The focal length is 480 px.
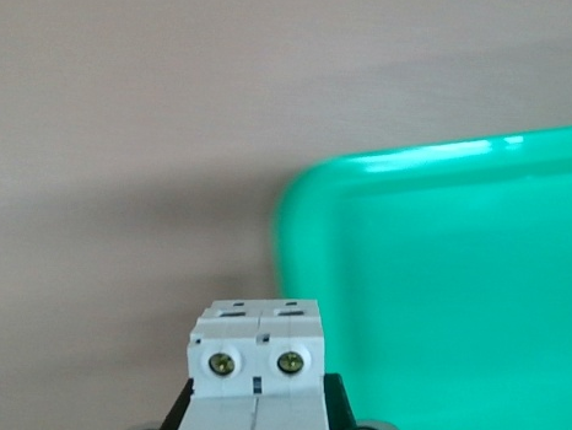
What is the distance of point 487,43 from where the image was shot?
23.7 centimetres

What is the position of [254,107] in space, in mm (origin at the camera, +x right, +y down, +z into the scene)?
(-16, -55, 246)

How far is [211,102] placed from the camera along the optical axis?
0.808 feet

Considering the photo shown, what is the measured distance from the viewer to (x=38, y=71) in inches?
9.75

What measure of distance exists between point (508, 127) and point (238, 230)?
0.492 feet

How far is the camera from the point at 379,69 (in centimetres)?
24.1

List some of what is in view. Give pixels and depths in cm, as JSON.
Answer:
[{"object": "circuit breaker", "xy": [253, 401], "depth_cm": 12.3}]

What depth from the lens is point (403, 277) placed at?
0.831ft

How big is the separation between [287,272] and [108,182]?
10.6 centimetres

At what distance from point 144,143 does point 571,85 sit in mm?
221

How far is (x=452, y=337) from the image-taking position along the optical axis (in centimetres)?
25.6

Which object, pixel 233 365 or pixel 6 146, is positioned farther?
pixel 6 146

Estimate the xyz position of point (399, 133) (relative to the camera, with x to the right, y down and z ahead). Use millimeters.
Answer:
(59, -42, 245)

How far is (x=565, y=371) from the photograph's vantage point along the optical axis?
0.255 meters

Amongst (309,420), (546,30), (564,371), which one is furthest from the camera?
(564,371)

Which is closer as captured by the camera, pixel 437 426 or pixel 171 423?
pixel 171 423

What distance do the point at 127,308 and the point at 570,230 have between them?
0.242 meters

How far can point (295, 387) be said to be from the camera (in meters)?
0.125
